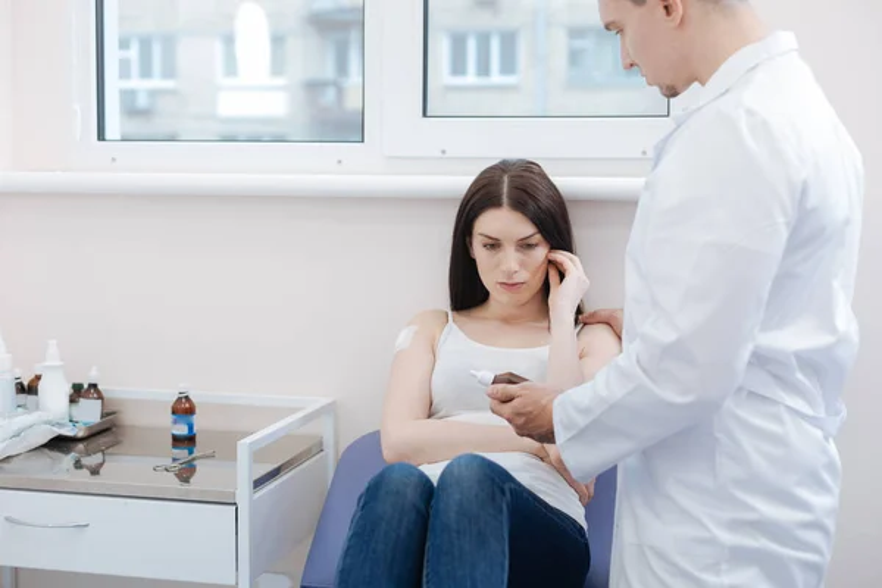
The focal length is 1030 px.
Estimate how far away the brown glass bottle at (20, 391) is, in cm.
242.6
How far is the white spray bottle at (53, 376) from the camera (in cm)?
235.0
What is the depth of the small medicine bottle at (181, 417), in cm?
230.7
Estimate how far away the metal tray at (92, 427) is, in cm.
241.8
